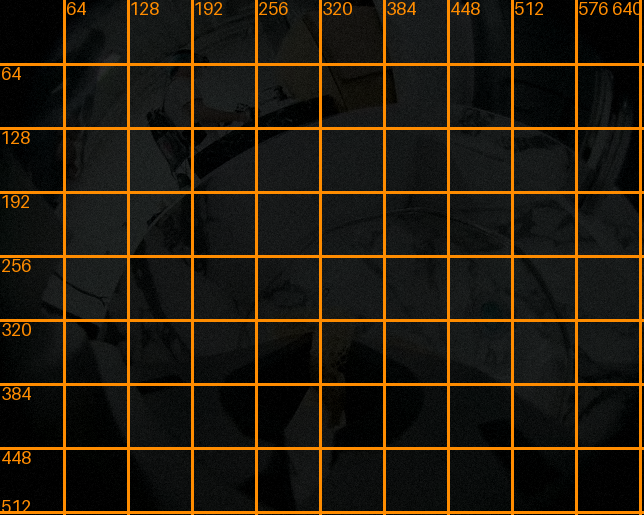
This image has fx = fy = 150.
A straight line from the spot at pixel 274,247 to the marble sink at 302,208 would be 5.7 cm long.
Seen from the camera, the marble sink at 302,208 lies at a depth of 15.6 cm.
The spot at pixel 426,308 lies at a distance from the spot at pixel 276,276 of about 19.4 cm.
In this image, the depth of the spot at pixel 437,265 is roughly 17.4 cm.
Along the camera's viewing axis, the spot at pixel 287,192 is 13.7 cm out.
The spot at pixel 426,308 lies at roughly 14.9 cm from the camera.
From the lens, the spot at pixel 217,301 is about 16.2 cm away.
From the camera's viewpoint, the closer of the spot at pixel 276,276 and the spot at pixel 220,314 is the spot at pixel 220,314.
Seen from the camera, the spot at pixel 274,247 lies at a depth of 17.3 cm.
